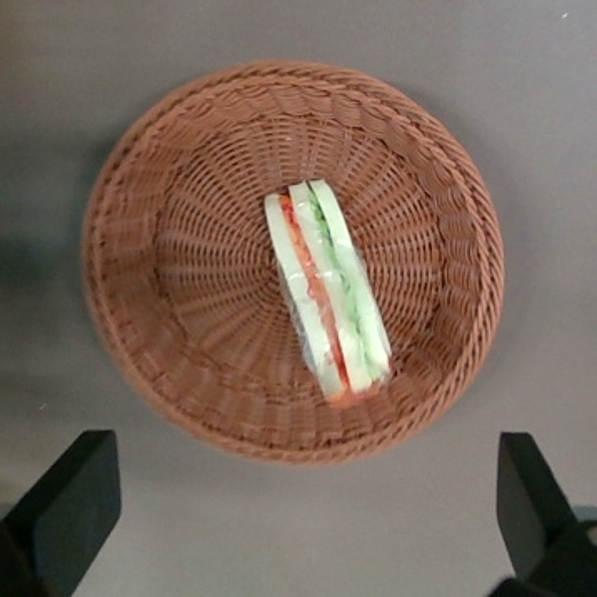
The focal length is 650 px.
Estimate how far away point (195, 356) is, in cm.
50.3
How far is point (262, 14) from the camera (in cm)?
45.2
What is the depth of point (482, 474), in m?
0.540
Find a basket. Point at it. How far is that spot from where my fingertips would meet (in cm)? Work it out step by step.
Where the fingertips would meet: at (313, 441), depth ≈ 16.3 cm
Basket: at (159, 182), depth ≈ 46.9 cm
Forward = object depth - fingertip depth = 46.9 - 16.3 = 30.6 cm
Right of the fingertips ≈ -13.5 cm
Down from the fingertips ≈ -9.0 cm
Distance = √(forward² + right² + down²) = √(30.6² + (-13.5)² + (-9.0)²) = 34.6 cm
